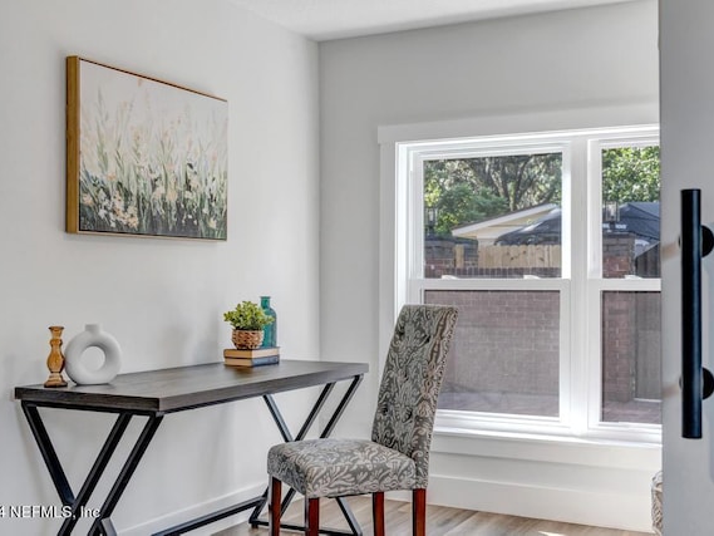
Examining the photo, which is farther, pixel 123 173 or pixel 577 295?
pixel 577 295

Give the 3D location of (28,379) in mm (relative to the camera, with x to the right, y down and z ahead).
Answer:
(-1151, 391, 3130)

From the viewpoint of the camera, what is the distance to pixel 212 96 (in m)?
4.06

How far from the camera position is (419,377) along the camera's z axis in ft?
11.3

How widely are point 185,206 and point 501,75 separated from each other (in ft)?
5.59

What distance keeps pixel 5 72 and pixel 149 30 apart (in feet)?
2.64

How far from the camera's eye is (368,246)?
4773mm

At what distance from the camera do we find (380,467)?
324 centimetres

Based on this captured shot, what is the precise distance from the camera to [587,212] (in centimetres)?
429

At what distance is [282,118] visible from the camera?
4602mm

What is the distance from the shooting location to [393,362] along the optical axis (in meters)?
3.61

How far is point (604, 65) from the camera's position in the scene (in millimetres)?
4175

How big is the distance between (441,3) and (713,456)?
3.19 meters

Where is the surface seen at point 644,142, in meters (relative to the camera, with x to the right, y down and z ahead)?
(1.35, -0.59, 4.20)

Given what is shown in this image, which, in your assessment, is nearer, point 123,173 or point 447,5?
point 123,173

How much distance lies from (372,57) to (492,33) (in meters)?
0.68

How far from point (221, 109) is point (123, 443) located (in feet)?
5.06

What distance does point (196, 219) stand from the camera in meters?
3.90

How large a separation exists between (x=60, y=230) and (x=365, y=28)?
2.08 metres

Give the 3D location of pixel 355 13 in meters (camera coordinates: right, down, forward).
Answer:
(-0.01, -1.24, 4.35)
